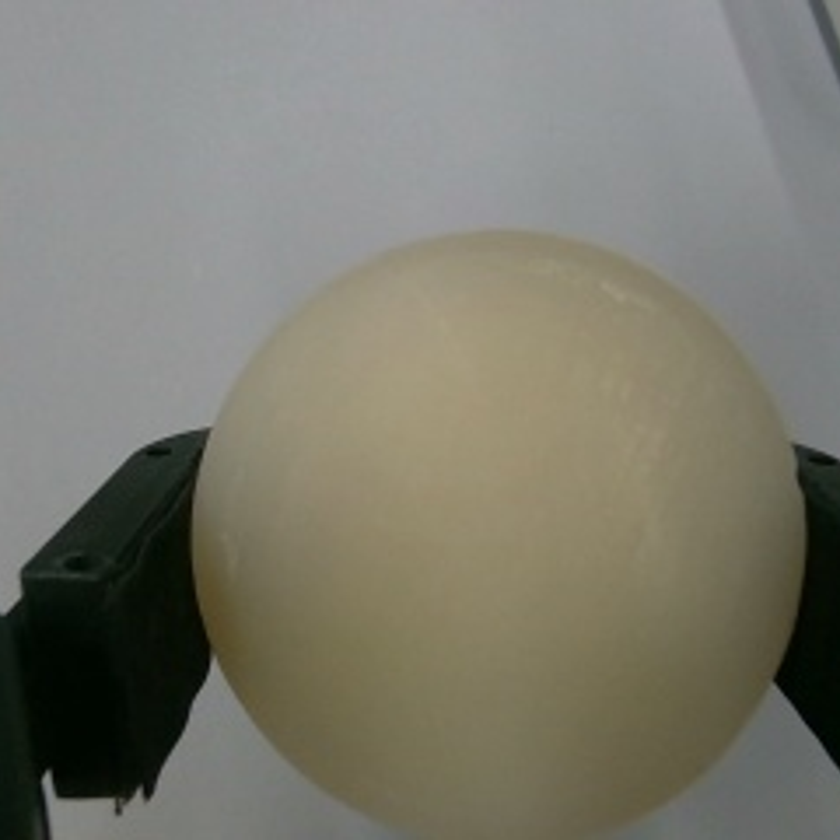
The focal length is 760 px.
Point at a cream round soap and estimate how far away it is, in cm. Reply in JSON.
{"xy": [498, 519], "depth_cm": 7.0}
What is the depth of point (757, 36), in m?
0.145
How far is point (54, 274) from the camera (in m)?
0.149
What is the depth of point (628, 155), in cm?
14.4
